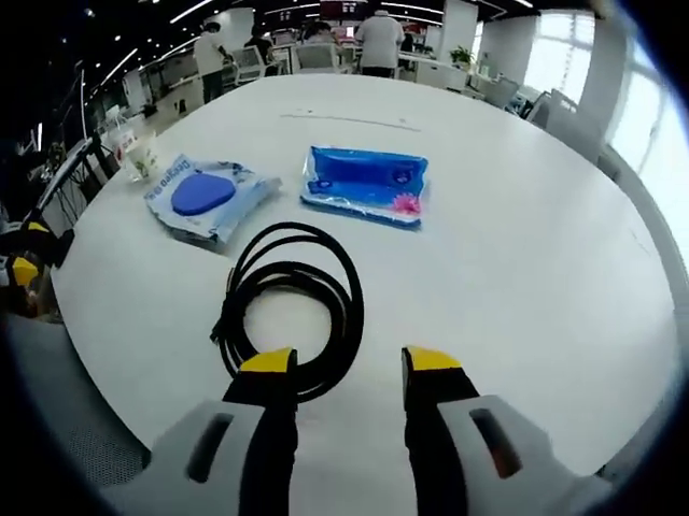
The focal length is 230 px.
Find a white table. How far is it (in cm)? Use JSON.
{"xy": [517, 247], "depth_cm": 21.3}
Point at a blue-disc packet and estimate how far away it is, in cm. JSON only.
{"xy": [205, 199], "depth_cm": 23.0}
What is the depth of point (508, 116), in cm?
62.2
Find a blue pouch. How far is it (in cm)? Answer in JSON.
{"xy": [364, 184], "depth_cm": 24.7}
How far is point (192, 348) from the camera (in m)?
0.141
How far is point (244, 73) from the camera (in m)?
1.982
